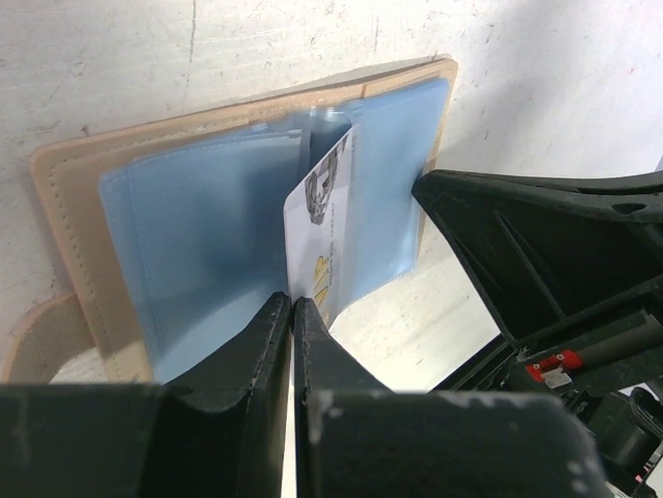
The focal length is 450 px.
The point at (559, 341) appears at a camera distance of 17.2 cm.
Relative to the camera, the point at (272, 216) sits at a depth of 15.5 cm.
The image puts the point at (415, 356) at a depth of 31.6 cm.
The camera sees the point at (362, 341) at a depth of 25.2 cm.
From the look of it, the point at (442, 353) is 35.0 cm from the camera.
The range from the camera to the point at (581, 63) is 27.4 cm.
